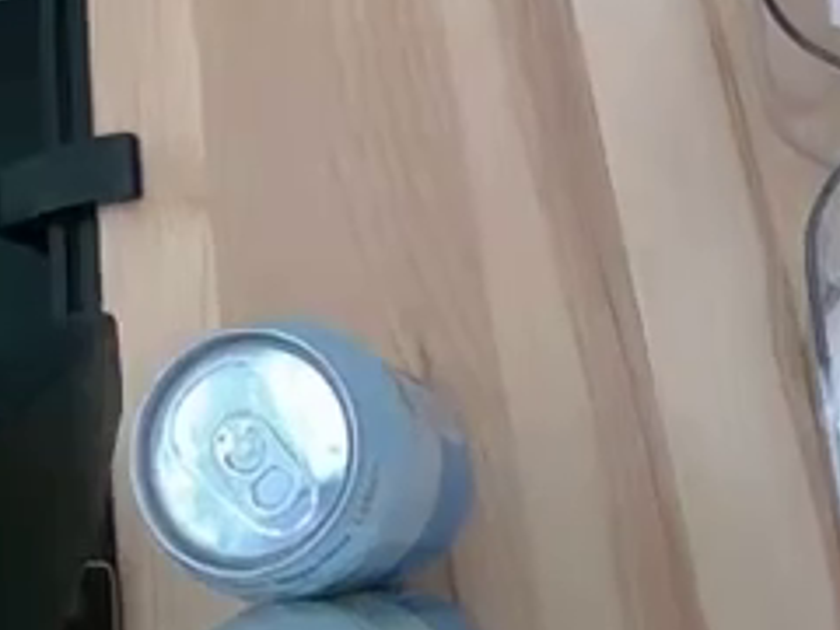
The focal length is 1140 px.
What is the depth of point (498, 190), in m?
0.385
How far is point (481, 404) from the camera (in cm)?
36.5
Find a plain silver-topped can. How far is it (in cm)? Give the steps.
Location: (299, 449)
Endpoints: (302, 323), (302, 596)
Size in pixels = 596 - 323 = 273 px
Actual size ≈ 6.0 cm
Depth = focal length · actual size / size in pixels = 1140 · 6.0 / 273 = 25.1 cm
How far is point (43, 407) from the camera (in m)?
0.087
